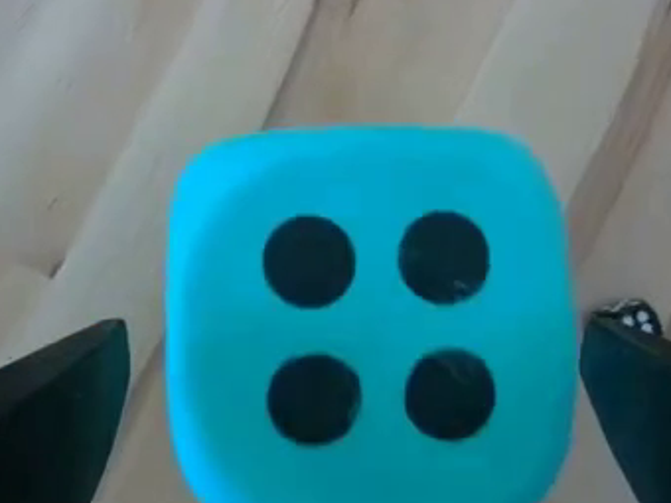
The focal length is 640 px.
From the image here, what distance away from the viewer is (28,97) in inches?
7.73

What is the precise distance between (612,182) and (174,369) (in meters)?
0.149

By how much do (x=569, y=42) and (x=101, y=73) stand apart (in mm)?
148

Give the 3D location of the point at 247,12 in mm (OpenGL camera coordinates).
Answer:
(-28, 76, -199)

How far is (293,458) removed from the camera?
0.119 meters

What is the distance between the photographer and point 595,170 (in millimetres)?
202

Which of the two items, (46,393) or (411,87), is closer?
(46,393)

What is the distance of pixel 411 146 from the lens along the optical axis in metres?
0.122

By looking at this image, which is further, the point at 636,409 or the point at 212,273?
the point at 212,273

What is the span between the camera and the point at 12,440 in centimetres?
7.0

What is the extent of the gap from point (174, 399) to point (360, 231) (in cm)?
4.7

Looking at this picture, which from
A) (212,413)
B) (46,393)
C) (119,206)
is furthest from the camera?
(119,206)

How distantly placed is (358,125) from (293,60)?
0.029 meters

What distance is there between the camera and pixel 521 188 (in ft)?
0.407

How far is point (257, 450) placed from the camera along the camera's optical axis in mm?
119

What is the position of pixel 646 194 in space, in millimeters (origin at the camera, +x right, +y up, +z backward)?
(96, 18, -203)

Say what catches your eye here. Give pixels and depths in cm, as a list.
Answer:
- teal die (366,328): 12.0 cm

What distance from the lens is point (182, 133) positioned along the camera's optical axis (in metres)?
0.198
